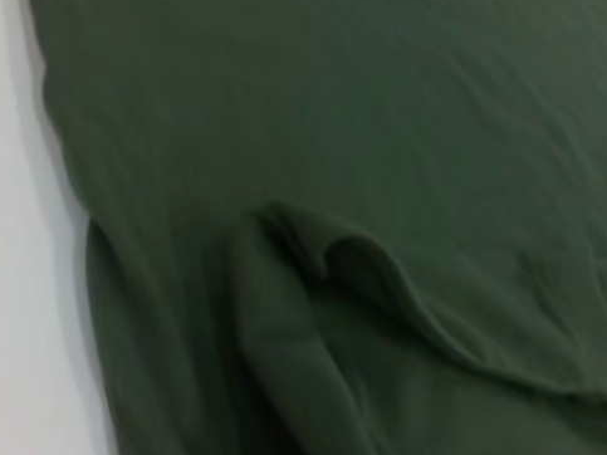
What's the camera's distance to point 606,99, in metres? 0.490
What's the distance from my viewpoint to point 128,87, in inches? 10.7
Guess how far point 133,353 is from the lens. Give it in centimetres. 20.8
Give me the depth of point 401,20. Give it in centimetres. 41.3
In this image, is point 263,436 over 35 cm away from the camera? No
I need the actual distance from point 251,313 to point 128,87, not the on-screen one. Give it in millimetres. 96
